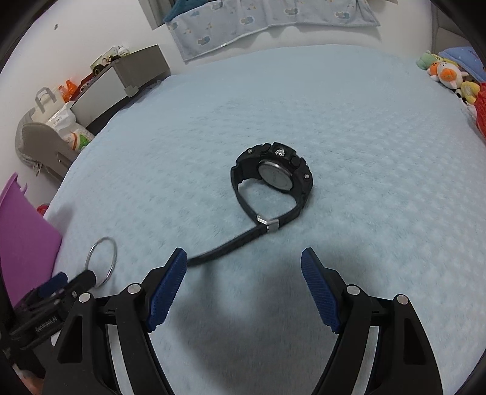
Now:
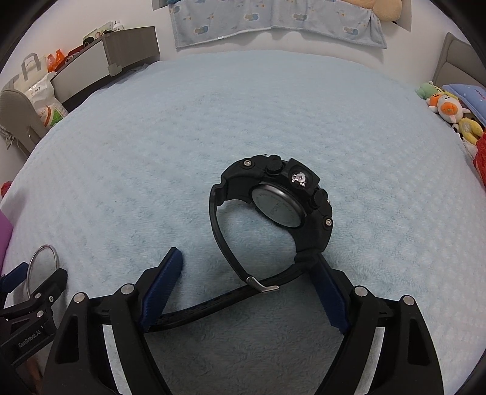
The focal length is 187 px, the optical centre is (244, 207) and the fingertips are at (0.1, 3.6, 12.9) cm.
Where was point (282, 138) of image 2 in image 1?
[286, 132]
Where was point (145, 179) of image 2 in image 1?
[186, 175]
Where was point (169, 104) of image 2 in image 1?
[193, 115]
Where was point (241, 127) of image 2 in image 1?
[255, 127]
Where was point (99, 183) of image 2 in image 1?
[147, 184]
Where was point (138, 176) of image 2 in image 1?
[180, 174]
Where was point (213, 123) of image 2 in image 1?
[232, 127]
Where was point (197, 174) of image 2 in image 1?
[224, 166]
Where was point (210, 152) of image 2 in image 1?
[233, 149]
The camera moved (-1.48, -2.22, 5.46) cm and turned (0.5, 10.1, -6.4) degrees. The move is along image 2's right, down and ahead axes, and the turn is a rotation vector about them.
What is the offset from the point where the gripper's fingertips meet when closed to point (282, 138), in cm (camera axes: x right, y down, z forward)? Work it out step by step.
Same point in image 1: (286, 132)
Lens distortion: too large to triangulate
Estimated depth: about 17.3 cm
Right of the camera: about 3.7 cm
Down from the camera: about -6.8 cm
From the fingertips = (right, down, depth) - fingertips = (3.7, -6.8, 17.3) - (0.1, 3.6, 12.9) = (3.6, -10.4, 4.4) cm
Between the fingers? no
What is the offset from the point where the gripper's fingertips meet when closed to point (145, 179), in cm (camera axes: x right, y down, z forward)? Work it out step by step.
Same point in image 1: (186, 175)
Lens distortion: large, but it has little effect on this depth
Without the rotation = (186, 175) rotated by (-0.5, -10.1, 6.4) degrees = (152, 166)
Disparity in y = 166 - 179 = -13 px
Pixels from centre = 166 - 207 = -41 px
Depth = (focal length * move down - pixels from centre * move ahead) / disparity = (187 * (-2.22) - (-41) * 5.46) / (-13) = (-415.14 - (-223.86)) / (-13) = -191.28 / (-13) = 14.7 cm
Right of the camera: about -8.7 cm
Down from the camera: about -2.5 cm
From the fingertips = (right, down, depth) - fingertips = (-8.7, -2.5, 14.7) - (0.1, 3.6, 12.9) = (-8.8, -6.1, 1.8) cm
Between the fingers? no
